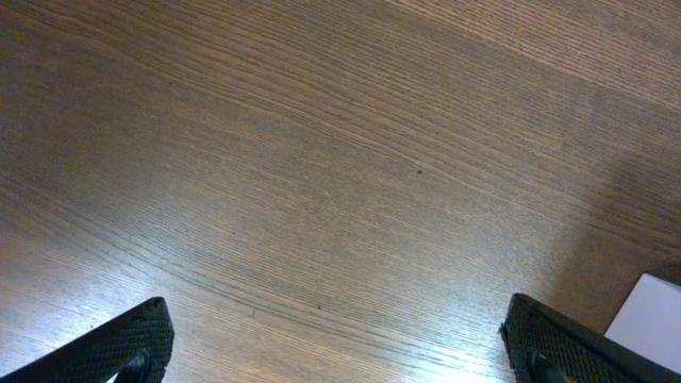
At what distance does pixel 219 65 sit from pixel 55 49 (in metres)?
0.129

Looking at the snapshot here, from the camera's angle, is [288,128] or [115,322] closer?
[115,322]

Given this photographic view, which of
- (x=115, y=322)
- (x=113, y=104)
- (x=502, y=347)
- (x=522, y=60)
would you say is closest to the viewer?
(x=115, y=322)

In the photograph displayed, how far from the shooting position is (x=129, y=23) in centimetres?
25.8

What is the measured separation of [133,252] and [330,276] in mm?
171

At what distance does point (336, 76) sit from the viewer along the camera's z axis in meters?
0.258

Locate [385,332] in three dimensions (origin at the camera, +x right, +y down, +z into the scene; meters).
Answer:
(0.038, 0.122, 0.299)

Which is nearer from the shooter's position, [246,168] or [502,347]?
[246,168]

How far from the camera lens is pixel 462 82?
255 millimetres

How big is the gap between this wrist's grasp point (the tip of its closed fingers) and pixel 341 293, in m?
0.205

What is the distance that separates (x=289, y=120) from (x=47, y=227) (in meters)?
0.232

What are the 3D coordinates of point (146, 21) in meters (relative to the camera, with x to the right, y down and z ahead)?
(-0.147, -0.128, 0.257)

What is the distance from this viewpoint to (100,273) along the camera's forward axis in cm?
30.1

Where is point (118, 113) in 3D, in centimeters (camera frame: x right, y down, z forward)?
(-17.7, -6.3, 27.2)

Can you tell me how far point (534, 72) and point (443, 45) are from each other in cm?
7.0

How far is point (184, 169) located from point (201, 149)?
2.3 cm

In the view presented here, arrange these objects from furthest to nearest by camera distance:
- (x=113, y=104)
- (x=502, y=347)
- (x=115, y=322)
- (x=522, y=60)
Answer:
(x=502, y=347)
(x=113, y=104)
(x=522, y=60)
(x=115, y=322)

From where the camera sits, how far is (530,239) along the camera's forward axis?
276 mm

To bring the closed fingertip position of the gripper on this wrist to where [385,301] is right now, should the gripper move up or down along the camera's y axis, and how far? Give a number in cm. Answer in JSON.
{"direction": "down", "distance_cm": 5.9}

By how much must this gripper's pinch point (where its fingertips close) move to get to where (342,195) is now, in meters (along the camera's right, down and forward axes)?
(0.001, -0.032, 0.181)

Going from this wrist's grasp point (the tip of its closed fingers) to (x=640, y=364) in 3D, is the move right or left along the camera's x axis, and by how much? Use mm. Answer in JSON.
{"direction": "right", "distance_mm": 52}

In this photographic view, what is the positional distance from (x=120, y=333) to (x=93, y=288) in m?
0.294

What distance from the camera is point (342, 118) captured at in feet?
0.867

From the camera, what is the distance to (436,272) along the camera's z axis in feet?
0.938

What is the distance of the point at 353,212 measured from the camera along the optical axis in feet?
0.914

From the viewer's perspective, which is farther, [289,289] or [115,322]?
[289,289]

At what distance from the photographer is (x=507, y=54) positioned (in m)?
0.249
